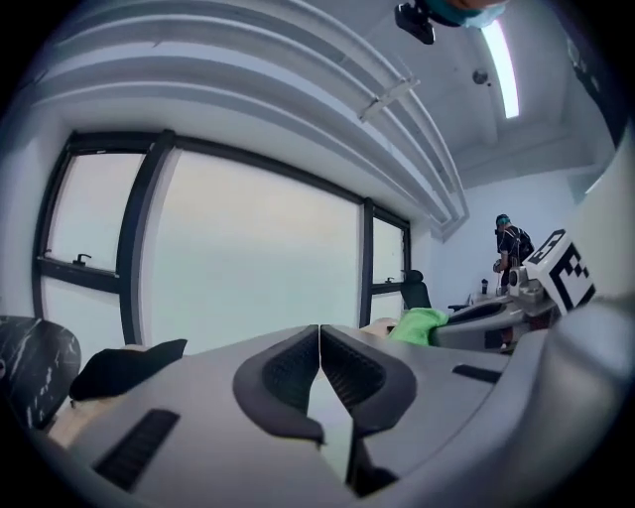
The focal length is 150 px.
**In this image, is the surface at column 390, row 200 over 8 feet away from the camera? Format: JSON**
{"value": false}

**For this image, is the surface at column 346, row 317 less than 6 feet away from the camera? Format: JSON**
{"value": true}

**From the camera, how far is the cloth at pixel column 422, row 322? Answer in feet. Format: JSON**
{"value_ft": 0.5}

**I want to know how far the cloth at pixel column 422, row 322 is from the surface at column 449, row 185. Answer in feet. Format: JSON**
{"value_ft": 6.6}

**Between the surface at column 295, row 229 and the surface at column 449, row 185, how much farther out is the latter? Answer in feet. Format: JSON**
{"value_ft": 0.9}

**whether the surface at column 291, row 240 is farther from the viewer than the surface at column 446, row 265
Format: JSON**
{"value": false}

